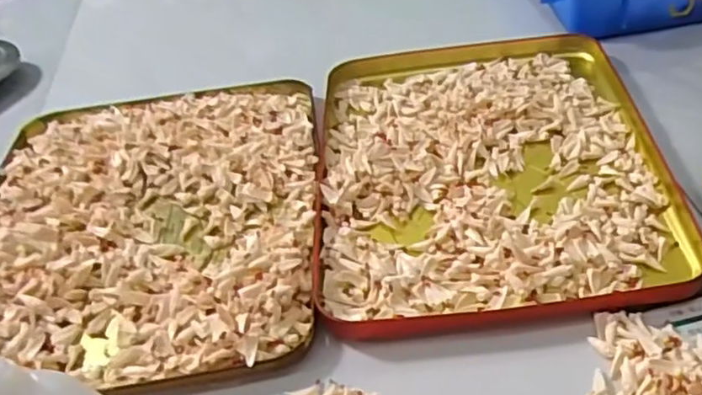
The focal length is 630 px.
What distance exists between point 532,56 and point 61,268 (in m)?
0.339

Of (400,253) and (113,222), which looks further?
(113,222)

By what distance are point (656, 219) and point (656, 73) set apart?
152 millimetres

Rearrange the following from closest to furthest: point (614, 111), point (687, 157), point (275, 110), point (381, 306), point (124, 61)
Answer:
point (381, 306) < point (687, 157) < point (614, 111) < point (275, 110) < point (124, 61)

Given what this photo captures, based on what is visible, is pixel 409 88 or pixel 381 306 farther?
pixel 409 88

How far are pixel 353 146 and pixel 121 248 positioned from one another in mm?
146

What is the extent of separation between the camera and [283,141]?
419mm

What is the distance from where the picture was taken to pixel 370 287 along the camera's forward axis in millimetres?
328

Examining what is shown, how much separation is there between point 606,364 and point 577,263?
5.6 centimetres

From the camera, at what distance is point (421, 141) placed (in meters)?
0.405

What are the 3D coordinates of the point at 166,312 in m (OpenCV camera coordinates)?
(-0.090, 0.058, 0.334)

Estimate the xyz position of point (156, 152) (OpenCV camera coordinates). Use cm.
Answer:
(-12.1, -2.8, 43.7)

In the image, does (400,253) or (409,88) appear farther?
(409,88)

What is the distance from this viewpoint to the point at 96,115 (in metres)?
0.469

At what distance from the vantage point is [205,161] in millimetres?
425

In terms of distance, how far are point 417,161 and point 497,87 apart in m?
0.091

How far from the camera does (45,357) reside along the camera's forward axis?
1.083 feet

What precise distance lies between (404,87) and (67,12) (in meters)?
0.363

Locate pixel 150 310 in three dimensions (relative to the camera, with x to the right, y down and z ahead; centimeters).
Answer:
(-9.9, 5.8, 34.0)

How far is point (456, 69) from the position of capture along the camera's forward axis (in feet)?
1.545

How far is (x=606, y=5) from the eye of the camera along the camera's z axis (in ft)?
1.497

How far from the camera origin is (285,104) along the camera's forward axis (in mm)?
458

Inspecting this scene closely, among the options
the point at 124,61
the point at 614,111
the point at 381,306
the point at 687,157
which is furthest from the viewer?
the point at 124,61
